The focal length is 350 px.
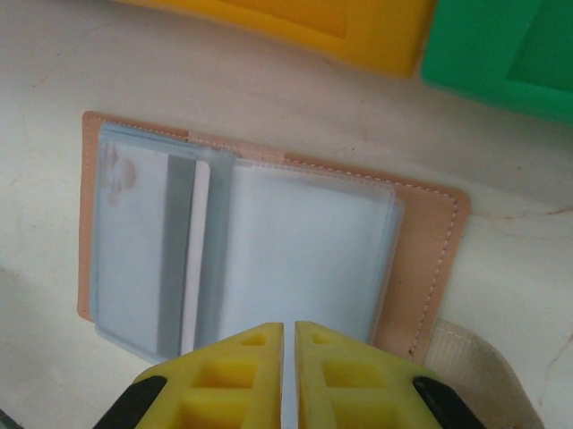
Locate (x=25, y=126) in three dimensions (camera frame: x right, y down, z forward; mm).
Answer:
(-137, -47, 184)

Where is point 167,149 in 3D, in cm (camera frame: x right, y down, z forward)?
(-4.3, -2.4, 13.0)

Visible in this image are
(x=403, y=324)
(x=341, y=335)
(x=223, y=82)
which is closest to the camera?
(x=341, y=335)

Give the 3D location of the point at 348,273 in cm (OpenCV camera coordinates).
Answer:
(2.0, 1.8, 11.0)

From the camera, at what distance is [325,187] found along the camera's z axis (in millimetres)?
110

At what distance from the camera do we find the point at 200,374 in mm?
67

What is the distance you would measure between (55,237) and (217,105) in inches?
4.87

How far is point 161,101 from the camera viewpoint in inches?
5.66

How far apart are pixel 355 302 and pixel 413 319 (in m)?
0.019

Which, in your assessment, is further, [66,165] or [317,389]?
[66,165]

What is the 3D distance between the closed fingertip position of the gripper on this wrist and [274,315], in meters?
0.030

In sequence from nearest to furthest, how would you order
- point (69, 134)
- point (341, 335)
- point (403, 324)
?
point (341, 335) < point (403, 324) < point (69, 134)

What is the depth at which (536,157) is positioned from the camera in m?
0.093

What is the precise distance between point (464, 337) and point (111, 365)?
0.552ft

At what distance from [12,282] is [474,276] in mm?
246

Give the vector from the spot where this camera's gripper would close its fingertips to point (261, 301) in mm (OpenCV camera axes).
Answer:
(-9, -3, 31)

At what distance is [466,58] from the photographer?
64 millimetres

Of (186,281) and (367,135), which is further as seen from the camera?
(186,281)

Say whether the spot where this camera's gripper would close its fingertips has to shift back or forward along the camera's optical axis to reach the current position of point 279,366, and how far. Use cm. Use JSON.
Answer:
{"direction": "back", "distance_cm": 2.5}

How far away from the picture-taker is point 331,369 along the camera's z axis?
0.237 feet

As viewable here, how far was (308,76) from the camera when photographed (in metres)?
0.117

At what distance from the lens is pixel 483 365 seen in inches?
4.10

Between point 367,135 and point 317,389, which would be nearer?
point 317,389

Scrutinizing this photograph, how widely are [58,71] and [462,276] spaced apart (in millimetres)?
195

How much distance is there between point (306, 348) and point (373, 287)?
0.040m

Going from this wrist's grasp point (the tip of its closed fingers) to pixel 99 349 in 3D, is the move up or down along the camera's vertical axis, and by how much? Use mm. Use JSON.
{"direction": "down", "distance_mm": 38}

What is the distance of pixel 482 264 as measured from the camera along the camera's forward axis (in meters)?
0.102
